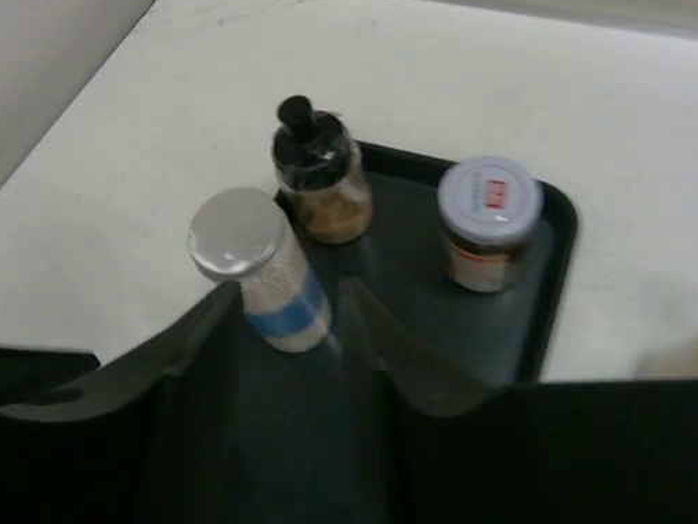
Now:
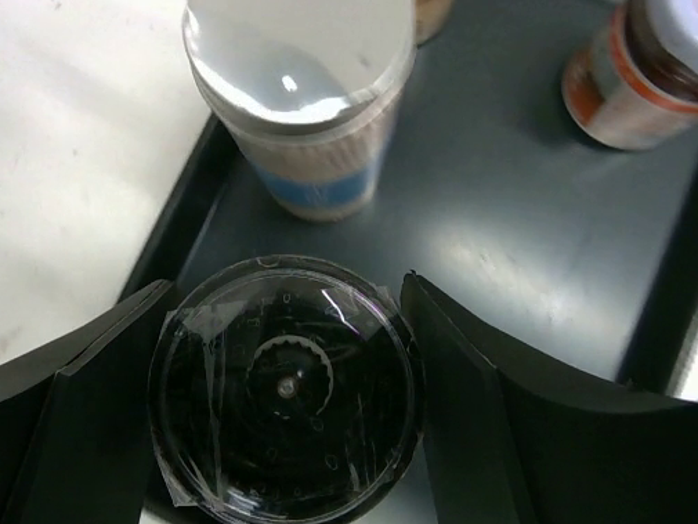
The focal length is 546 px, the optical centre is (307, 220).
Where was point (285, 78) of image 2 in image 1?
[226, 254]
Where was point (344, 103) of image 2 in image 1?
[249, 263]
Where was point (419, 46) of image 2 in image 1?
[356, 242]
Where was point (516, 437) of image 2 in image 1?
on the gripper
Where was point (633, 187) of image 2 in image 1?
[498, 317]
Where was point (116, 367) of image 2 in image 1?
on the gripper
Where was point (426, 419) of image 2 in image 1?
on the gripper
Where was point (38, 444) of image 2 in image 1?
on the gripper
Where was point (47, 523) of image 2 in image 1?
on the gripper
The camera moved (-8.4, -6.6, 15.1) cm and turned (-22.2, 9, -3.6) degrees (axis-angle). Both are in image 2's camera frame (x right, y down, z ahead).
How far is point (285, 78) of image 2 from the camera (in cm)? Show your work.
Same point in image 1: (226, 254)
Lens distortion: small
Without the rotation = (226, 254) rotated by (22.2, -9, 3.6) degrees = (132, 24)
Disparity in x = 132 - 285 = -153 px
Pixels from centre = 132 - 307 = -175 px
Depth = (focal length * move right - pixels from centre * move ahead) / disparity = (546 * (-8.4) - (-175) * 15.1) / (-153) = (-4586.4 - (-2642.5)) / (-153) = -1943.9 / (-153) = 12.7 cm
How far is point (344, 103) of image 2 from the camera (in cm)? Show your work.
Same point in image 1: (249, 263)
Lens distortion: small
Without the rotation = (249, 263) rotated by (22.2, -9, 3.6) degrees = (158, 36)
Disparity in x = 158 - 344 = -186 px
Pixels from centre = 158 - 307 = -149 px
Depth = (focal length * move right - pixels from centre * move ahead) / disparity = (546 * (-8.4) - (-149) * 15.1) / (-186) = (-4586.4 - (-2249.9)) / (-186) = -2336.5 / (-186) = 12.6 cm
